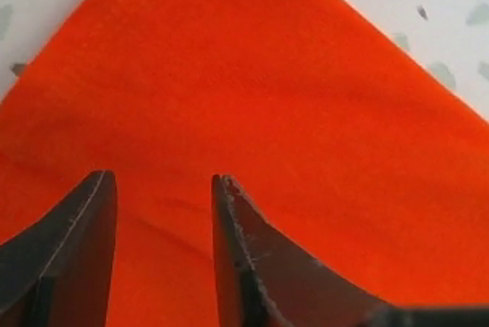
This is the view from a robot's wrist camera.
Along the tool axis, the orange cloth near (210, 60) sits beyond the tool tip by 7.7 centimetres.
Aligning the TCP with the orange cloth requires a shift to the right.
